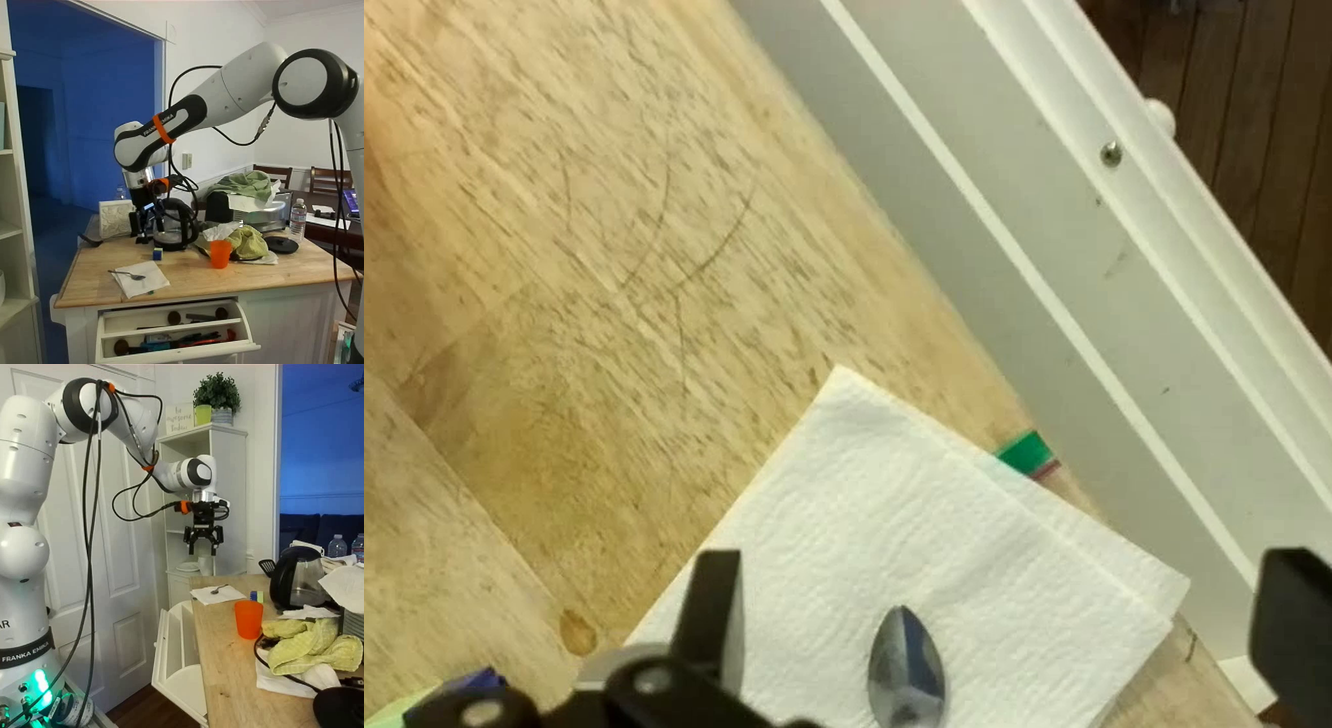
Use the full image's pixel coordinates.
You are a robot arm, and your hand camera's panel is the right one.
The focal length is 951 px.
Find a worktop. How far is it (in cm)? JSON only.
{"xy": [544, 260], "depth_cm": 32.5}
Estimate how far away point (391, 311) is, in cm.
33.0
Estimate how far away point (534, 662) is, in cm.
34.1
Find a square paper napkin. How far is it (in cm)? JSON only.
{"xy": [971, 547], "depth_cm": 32.1}
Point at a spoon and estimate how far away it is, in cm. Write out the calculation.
Pixel: (907, 681)
Opposite edges: (867, 699), (947, 690)
Span in pixels = √((947 - 867)² + (699 - 690)²) = 81 px
Real span ≈ 2.7 cm
Distance from the camera = focal length · real span / span in pixels = 951 · 2.7 / 81 = 31.7 cm
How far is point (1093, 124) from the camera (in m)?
0.42
